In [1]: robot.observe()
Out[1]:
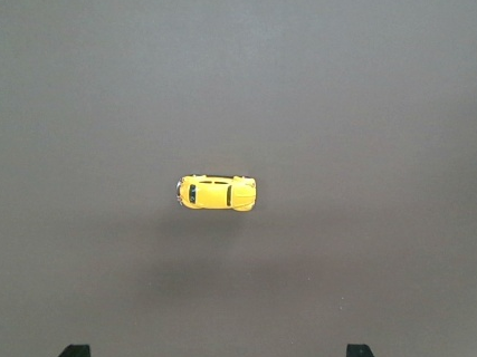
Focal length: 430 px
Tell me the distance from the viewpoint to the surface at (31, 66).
58.8 cm
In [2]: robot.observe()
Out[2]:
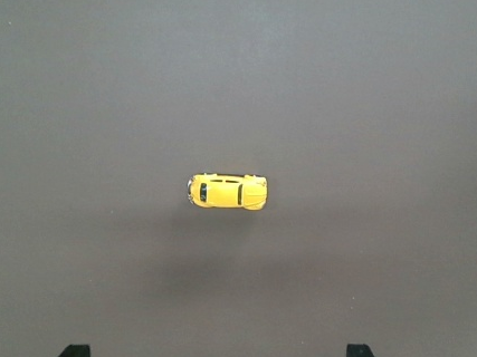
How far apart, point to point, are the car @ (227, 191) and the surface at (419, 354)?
40.0 cm
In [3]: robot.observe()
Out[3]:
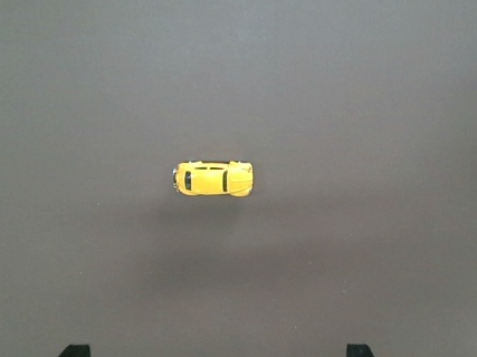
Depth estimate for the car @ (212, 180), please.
58.0 cm
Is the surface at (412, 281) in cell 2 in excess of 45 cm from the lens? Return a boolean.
true
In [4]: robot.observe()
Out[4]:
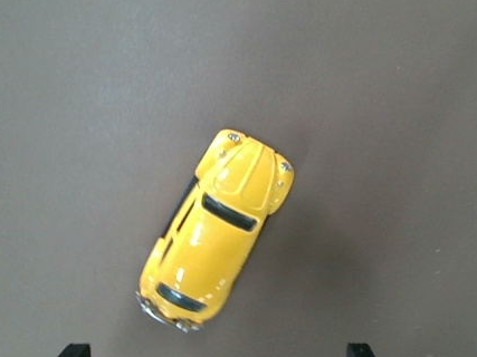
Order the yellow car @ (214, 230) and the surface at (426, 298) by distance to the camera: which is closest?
the yellow car @ (214, 230)
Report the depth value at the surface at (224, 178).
21.2 cm
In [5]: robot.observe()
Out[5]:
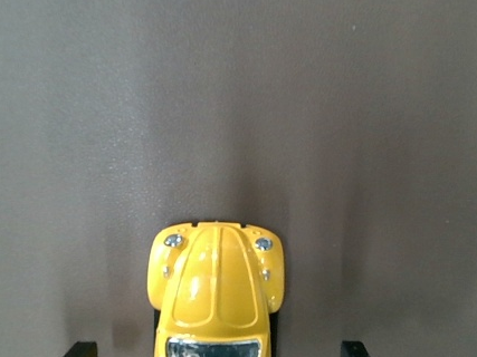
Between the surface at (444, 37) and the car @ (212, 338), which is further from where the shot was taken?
the surface at (444, 37)
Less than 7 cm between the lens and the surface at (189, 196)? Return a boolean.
false
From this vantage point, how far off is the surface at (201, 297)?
13.7 cm
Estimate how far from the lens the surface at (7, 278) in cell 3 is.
64.5 cm
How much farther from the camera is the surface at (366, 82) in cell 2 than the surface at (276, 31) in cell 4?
36.1 cm
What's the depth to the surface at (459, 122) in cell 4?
24.2 cm
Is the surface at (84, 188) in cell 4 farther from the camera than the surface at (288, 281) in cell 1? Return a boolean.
false
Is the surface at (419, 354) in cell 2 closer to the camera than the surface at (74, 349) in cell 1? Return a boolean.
false
